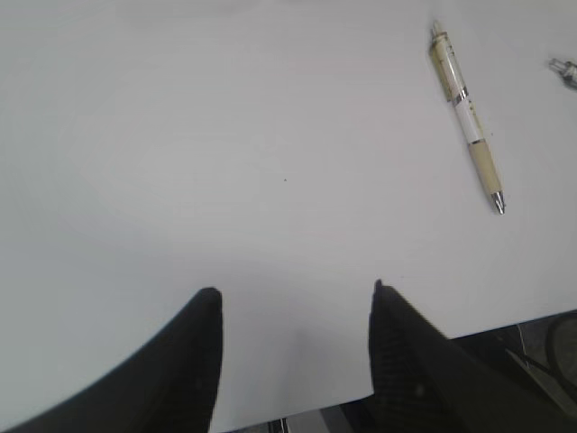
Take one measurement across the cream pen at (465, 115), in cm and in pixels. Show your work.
Physical span ≈ 14.4 cm
Edge pixels: (433, 29), (501, 213)
Span in the image = sqrt((501 - 433)^2 + (213 - 29)^2) = 196 px
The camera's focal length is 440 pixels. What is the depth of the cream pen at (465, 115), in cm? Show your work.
Depth = focal length * physical span / span in the image = 440 * 14.4 / 196 = 32.3 cm
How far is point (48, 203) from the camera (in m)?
0.296
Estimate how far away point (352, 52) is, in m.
0.326
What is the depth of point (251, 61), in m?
0.318
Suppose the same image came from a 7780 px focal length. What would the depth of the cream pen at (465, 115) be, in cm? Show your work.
Depth = focal length * physical span / span in the image = 7780 * 14.4 / 196 = 571.6 cm
